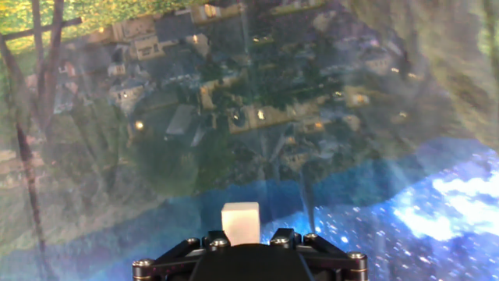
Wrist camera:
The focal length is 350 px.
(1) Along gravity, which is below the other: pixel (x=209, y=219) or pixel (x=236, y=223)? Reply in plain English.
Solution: Pixel (x=209, y=219) is lower.
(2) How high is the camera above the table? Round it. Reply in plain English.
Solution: The camera is at 12 inches.
